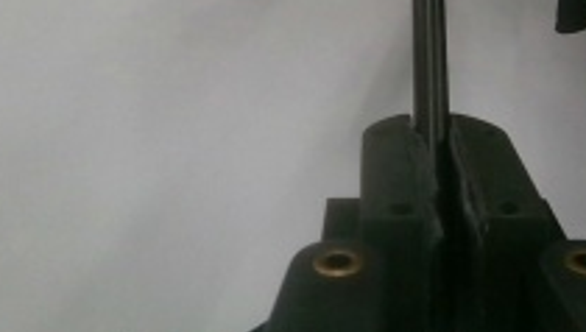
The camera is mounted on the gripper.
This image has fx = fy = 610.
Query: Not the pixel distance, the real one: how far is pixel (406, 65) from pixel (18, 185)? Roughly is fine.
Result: about 168 mm
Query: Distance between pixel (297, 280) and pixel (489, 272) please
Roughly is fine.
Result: about 25 mm
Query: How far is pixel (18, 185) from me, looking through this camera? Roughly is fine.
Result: about 210 mm
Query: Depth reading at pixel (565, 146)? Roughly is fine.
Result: about 257 mm
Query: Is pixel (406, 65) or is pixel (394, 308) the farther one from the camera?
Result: pixel (406, 65)
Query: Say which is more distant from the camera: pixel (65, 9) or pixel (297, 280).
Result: pixel (65, 9)
